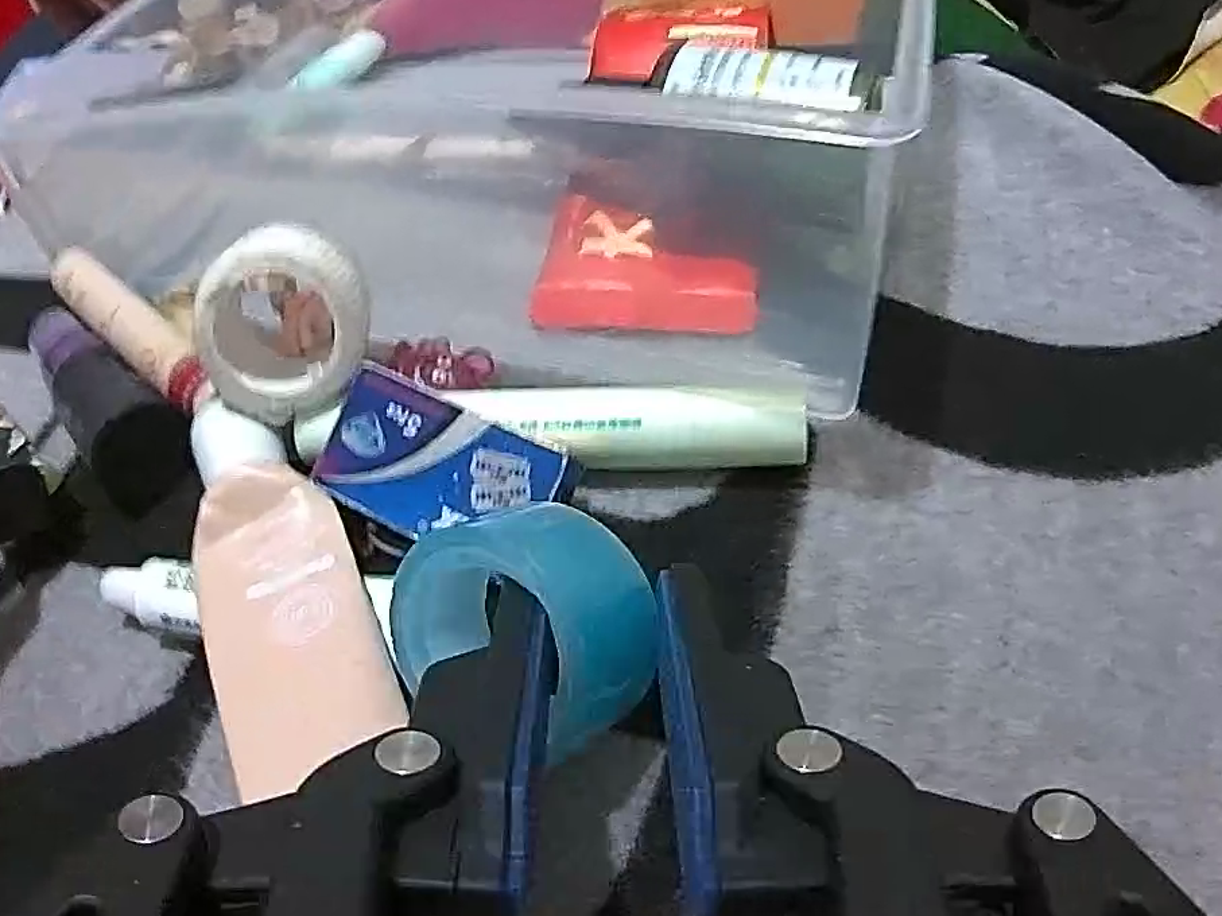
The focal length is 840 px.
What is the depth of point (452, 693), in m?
0.090
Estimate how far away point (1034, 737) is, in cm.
11.7
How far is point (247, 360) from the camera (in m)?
0.167
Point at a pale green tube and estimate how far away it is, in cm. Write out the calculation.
Position in the image: (605, 426)
Opposite edges: (508, 428), (807, 428)
Apparent size = 807 - 508 = 299 px
Physical size: about 5.6 cm
Distance from the camera = focal length * physical size / apparent size = 840 * 5.6 / 299 = 15.7 cm
